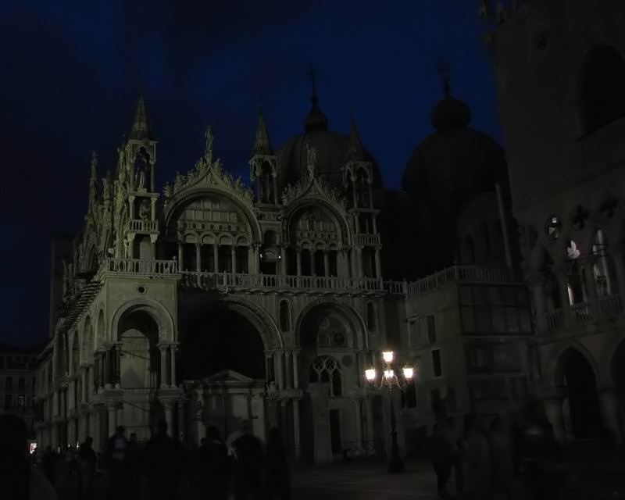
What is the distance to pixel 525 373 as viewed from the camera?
35.0 metres

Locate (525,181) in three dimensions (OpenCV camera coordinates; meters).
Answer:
(9.32, -2.99, 32.22)

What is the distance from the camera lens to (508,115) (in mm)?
33500

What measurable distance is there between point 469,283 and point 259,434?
1254cm

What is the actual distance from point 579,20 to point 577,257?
30.8 feet

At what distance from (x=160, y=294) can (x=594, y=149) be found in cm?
1960

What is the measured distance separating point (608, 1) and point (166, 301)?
22198 mm

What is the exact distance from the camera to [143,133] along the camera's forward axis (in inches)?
1457

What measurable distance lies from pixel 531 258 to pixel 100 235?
2487cm

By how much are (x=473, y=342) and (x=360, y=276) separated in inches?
300

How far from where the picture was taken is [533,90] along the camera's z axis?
3195 centimetres

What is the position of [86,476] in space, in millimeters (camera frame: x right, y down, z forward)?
(-5387, 5405, 17531)

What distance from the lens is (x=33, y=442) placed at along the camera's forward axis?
62250mm

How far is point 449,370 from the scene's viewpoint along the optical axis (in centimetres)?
3497

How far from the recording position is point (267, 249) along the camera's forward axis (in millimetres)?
38969

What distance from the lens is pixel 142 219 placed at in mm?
35875

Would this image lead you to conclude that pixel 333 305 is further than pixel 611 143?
Yes

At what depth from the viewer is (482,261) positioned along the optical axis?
42469 mm

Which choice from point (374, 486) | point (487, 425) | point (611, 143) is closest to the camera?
point (487, 425)

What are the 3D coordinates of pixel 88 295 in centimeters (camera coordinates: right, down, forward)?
(-1108, 226, 3644)

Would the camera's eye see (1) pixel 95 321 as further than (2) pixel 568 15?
Yes

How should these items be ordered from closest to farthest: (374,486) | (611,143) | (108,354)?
(374,486) → (611,143) → (108,354)

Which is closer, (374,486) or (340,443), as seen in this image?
(374,486)
